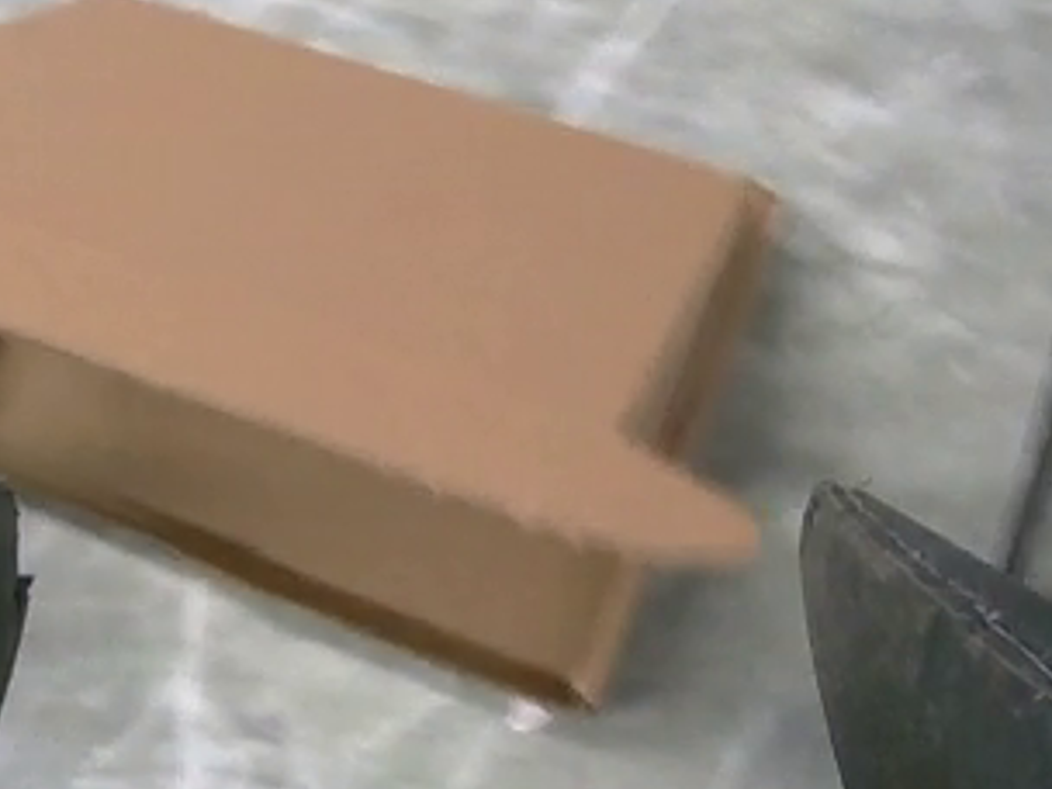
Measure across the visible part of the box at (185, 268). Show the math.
Actual size ≈ 13.6 cm
Opposite edges: (102, 518), (263, 35)
Size in the image = √((263 − 102)² + (518 − 35)²) = 509 px
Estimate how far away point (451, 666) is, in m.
0.331
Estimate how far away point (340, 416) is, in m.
0.213
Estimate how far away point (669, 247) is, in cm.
29.9
